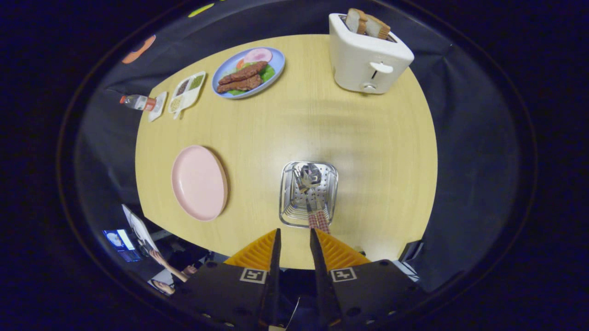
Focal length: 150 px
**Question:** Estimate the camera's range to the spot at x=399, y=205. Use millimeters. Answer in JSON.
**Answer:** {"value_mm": 277}

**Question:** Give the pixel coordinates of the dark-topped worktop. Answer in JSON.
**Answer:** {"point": null}

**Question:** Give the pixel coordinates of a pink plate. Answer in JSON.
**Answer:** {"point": [199, 182]}

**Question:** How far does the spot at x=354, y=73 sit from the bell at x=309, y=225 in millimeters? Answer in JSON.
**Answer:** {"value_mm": null}

